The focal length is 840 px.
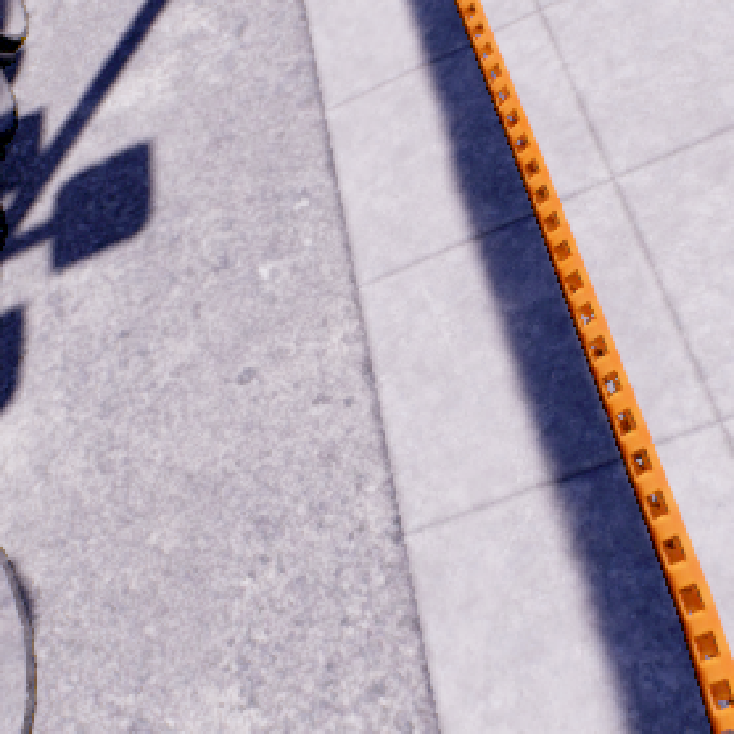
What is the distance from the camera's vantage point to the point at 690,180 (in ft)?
11.2

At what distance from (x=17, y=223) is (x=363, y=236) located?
108 inches

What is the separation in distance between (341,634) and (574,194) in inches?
82.5

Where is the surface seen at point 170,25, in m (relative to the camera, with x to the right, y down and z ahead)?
(-1.31, -2.36, 6.10)

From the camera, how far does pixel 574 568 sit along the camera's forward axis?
2876 mm

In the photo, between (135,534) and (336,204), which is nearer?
(135,534)

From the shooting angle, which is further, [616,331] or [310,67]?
[310,67]

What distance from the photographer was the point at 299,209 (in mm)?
4615

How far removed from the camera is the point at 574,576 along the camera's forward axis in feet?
9.40

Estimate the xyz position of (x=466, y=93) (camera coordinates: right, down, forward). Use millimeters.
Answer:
(524, -1375, 4248)

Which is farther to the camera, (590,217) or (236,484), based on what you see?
(236,484)

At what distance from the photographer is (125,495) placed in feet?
13.8

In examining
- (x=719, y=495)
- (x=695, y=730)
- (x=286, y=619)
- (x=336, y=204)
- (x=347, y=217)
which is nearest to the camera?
(x=695, y=730)

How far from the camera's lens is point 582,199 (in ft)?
11.8

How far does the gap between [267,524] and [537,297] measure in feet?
4.99

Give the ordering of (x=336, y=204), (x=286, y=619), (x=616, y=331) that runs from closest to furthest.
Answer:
(x=616, y=331), (x=286, y=619), (x=336, y=204)

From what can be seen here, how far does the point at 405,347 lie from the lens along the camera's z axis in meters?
3.67

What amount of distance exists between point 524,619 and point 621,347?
1097 mm

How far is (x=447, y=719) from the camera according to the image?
9.33 feet

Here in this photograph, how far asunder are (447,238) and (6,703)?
280cm

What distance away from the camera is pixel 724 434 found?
2.84 metres

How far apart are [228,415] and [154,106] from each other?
2.56 meters

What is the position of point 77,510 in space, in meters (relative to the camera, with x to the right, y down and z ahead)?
(-1.36, 0.70, 4.29)
